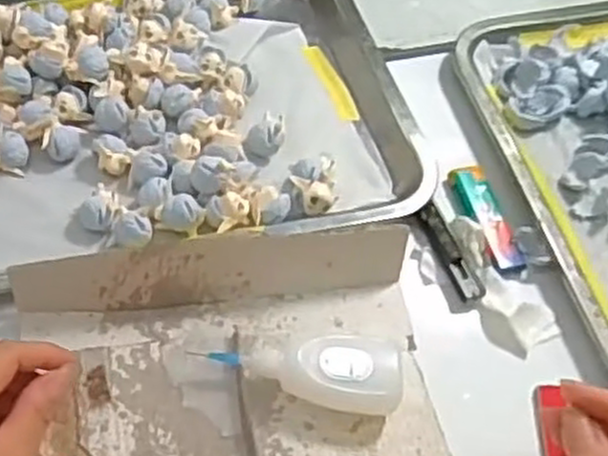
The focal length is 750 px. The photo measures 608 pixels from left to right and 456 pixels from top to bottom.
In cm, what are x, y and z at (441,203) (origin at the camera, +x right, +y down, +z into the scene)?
(8.7, -1.6, 52.2)

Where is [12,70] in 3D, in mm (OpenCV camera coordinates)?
(-207, -113, 509)

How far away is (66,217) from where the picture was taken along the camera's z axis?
477mm

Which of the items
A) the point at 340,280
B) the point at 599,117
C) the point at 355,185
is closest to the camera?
the point at 340,280

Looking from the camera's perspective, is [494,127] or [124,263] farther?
[494,127]

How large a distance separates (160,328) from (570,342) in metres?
0.24

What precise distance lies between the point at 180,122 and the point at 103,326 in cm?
15.4

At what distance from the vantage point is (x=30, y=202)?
1.563 ft

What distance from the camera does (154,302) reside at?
44.7cm

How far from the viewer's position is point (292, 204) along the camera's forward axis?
0.49 metres

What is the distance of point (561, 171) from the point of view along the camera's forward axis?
554mm

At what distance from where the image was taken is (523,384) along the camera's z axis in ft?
1.53

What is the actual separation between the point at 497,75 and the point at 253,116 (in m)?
0.18

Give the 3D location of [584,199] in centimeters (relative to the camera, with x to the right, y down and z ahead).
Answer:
(17.8, -1.8, 53.8)

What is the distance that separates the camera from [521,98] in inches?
22.71

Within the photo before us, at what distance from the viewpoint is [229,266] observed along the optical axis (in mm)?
443

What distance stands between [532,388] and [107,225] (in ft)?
0.89

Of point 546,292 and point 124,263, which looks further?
point 546,292

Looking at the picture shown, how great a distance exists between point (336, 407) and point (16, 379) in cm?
17.5

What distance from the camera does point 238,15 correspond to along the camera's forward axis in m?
0.60

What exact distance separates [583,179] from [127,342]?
325 millimetres

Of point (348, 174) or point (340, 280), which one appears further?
point (348, 174)

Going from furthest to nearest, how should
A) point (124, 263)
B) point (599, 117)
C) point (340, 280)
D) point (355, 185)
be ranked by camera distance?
point (599, 117), point (355, 185), point (340, 280), point (124, 263)
